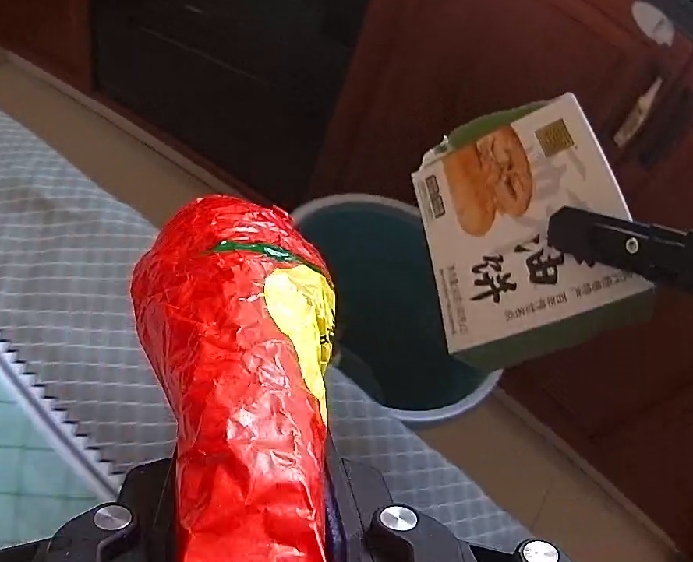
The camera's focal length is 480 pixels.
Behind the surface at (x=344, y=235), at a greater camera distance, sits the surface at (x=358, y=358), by 15.9 cm.
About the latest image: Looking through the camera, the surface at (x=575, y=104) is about 18.6 cm away.
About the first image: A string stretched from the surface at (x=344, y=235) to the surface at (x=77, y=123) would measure 85.6 cm.
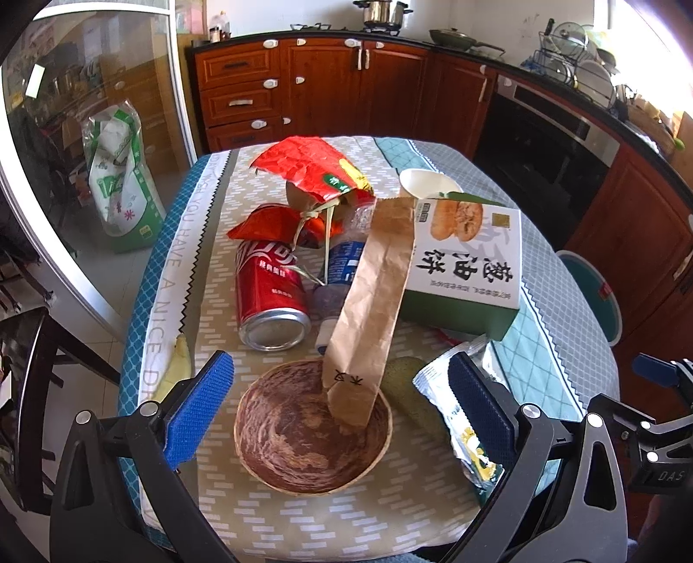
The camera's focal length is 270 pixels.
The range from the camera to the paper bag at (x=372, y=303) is 17.7 cm.
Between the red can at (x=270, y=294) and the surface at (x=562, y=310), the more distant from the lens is the surface at (x=562, y=310).
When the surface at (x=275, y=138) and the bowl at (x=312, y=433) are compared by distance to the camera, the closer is the bowl at (x=312, y=433).
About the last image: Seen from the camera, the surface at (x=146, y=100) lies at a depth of 60.3 cm.
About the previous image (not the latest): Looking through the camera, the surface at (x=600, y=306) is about 16.1 cm away.
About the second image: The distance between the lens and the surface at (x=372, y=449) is 14.5 cm.
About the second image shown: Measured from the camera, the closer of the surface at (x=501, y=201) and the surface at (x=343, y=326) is the surface at (x=343, y=326).
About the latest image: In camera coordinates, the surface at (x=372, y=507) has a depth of 13.3 cm.
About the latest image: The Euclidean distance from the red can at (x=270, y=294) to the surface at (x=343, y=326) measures 5.5 cm.
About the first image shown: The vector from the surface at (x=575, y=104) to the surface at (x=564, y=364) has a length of 61.1 cm.
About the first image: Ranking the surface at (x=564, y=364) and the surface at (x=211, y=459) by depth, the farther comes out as the surface at (x=564, y=364).
